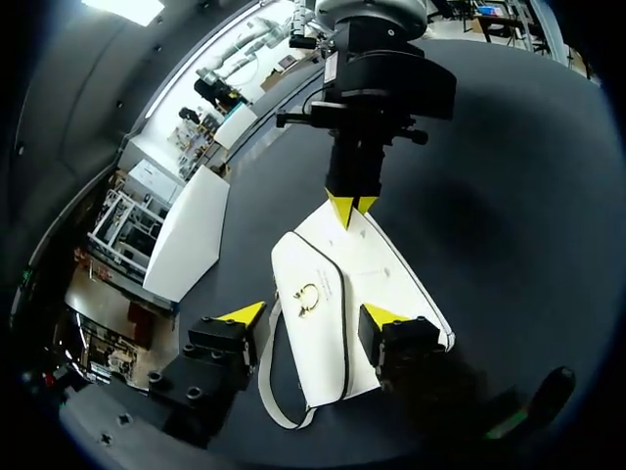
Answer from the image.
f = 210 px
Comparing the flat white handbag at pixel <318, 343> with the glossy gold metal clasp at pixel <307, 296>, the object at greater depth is the glossy gold metal clasp.
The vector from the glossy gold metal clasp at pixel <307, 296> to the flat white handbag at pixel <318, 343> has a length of 5 centimetres.
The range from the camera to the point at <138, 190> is 326 centimetres.
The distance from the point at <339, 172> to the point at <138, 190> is 499 centimetres.
